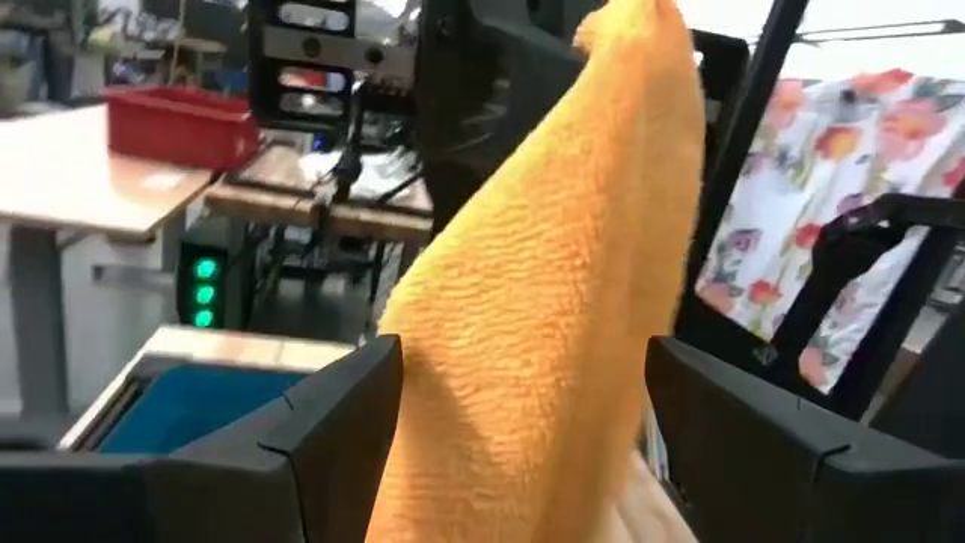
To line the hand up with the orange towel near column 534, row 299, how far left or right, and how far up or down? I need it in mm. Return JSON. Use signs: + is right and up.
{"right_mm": 0, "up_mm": 16}
